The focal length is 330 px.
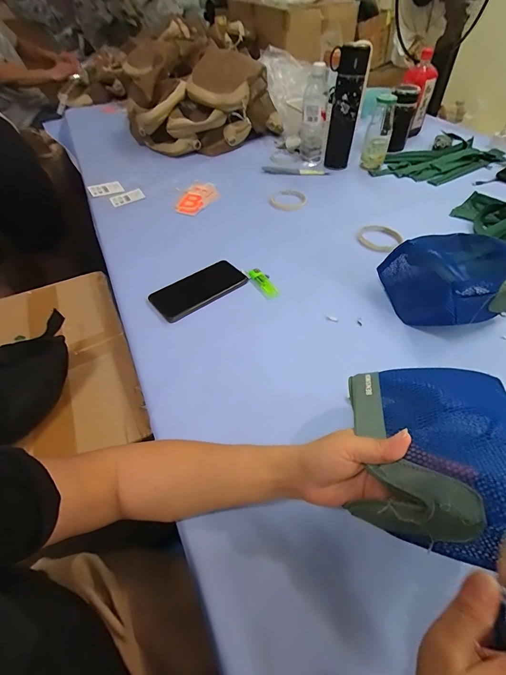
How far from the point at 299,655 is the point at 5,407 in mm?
422

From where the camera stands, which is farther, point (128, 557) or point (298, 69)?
point (298, 69)

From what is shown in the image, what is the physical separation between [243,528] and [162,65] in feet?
4.12

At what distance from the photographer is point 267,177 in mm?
911

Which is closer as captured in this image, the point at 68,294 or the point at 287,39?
the point at 68,294

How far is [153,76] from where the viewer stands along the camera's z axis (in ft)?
3.37

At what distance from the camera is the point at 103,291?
64.1 centimetres

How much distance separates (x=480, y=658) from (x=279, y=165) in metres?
1.03

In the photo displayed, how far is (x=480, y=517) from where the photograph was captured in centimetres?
23.7

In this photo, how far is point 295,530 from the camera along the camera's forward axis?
0.33m

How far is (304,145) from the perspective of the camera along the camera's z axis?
0.95m

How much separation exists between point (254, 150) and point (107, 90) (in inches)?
35.64

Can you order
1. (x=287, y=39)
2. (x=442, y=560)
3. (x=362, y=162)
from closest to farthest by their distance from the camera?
(x=442, y=560) < (x=362, y=162) < (x=287, y=39)

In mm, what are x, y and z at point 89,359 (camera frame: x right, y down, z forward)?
(-273, 37, 547)

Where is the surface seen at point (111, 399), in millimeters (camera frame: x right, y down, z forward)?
(-214, 94, 494)

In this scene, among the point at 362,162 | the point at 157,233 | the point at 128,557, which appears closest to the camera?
the point at 128,557

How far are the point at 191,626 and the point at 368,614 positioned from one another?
0.24 m

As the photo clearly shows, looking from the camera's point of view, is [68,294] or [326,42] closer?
[68,294]

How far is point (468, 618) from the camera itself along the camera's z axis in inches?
7.94

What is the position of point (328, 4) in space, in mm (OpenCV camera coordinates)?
(341, -1513, 1487)

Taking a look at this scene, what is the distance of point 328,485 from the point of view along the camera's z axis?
290mm

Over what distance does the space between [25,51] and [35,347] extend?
2.27m

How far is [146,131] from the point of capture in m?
0.98
